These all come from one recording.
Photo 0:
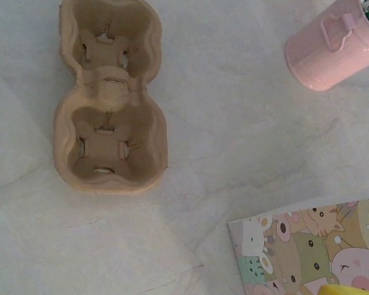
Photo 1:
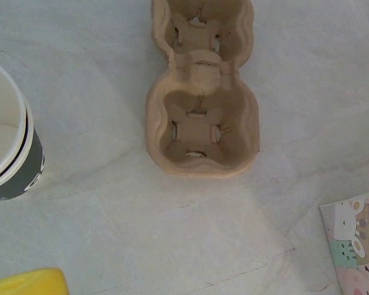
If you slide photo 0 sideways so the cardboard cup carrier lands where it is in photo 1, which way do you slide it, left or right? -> right
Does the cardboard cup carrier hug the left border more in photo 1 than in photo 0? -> no
